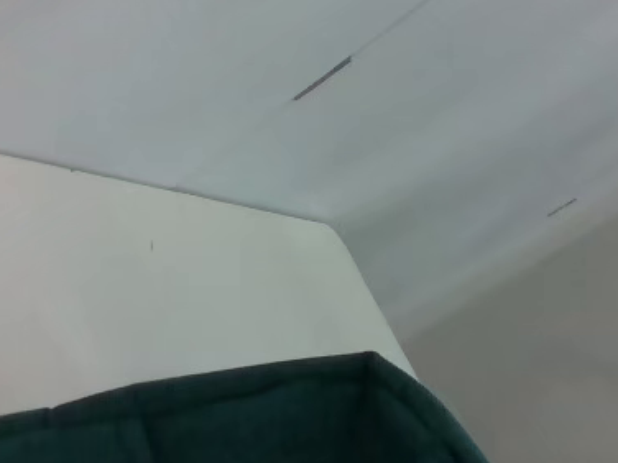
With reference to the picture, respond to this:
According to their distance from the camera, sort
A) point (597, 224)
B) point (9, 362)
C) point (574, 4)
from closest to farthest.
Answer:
1. point (9, 362)
2. point (574, 4)
3. point (597, 224)

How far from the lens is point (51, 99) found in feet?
1.585

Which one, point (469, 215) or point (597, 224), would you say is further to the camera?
point (597, 224)

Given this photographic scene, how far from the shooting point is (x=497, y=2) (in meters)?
0.603

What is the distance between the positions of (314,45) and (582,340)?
1.043 metres

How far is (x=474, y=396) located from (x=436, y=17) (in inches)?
40.62

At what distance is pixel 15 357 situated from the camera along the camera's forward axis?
437 mm

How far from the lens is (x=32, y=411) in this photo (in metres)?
0.400

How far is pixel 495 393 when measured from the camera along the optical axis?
1.515 metres

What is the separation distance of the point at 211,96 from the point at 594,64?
1.200 ft

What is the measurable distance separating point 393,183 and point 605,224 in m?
0.735

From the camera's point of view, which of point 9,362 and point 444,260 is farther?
point 444,260

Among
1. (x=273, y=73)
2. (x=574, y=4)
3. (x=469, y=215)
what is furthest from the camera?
(x=469, y=215)

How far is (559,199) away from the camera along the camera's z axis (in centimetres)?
118.6

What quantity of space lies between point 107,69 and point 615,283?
3.732 feet

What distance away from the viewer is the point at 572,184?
114.4 centimetres

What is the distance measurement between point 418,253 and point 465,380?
48.1 centimetres

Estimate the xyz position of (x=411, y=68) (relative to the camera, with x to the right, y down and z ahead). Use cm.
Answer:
(6.4, -10.3, 63.6)

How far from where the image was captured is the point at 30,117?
491 mm

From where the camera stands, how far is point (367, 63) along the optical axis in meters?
0.600

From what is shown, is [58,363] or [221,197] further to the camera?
[221,197]

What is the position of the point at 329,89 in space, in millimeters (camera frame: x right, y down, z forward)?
(12, -86, 611)

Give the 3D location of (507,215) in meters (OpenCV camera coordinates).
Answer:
(0.224, -0.017, 1.140)
